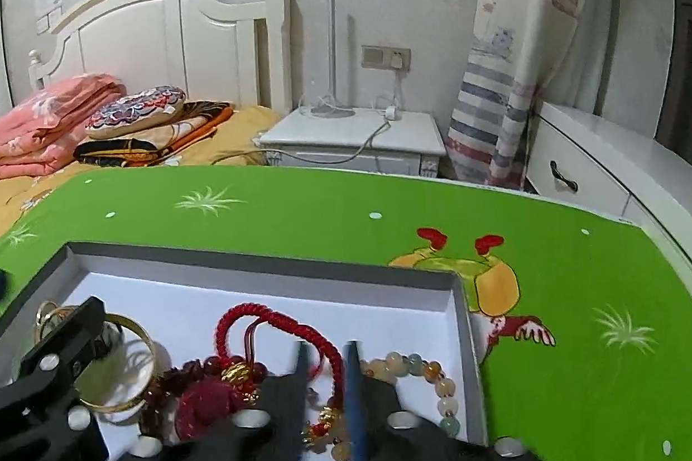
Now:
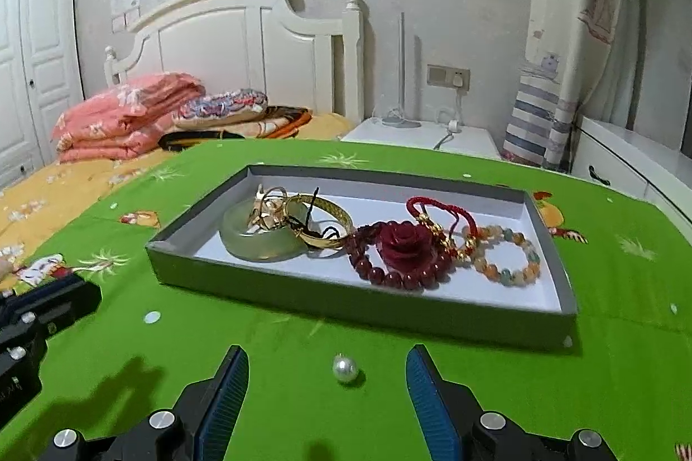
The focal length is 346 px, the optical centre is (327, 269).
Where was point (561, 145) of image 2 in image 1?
[516, 136]
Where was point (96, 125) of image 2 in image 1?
[14, 141]
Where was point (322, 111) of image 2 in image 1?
[246, 104]
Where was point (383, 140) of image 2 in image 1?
[309, 135]
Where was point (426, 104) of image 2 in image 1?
[361, 89]
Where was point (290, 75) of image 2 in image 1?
[211, 67]
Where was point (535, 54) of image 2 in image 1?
[485, 30]
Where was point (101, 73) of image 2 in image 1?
[26, 79]
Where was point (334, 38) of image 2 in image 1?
[257, 22]
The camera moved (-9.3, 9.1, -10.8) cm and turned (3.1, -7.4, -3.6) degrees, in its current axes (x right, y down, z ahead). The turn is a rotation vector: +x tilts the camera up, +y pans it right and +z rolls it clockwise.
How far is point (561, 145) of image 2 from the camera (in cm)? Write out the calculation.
Match in image 1: (516, 136)
Lens distortion: too large to triangulate
Depth ~ 72.7 cm
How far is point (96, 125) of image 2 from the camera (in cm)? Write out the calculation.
Match in image 1: (14, 141)
Lens distortion: too large to triangulate
Depth ~ 116.1 cm
